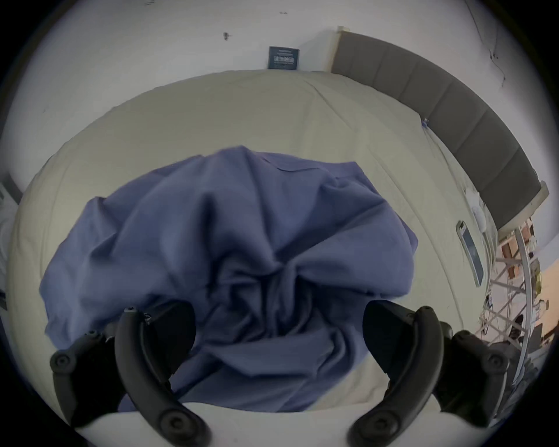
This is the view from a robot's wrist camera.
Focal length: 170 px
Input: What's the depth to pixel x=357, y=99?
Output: 40.1 centimeters.
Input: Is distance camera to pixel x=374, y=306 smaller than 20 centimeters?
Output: Yes.
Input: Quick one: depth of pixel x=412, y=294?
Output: 15.8 centimeters.
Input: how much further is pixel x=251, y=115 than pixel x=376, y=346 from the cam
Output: 20.7 centimeters.
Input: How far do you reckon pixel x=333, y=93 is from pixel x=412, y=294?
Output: 55.5 centimeters.
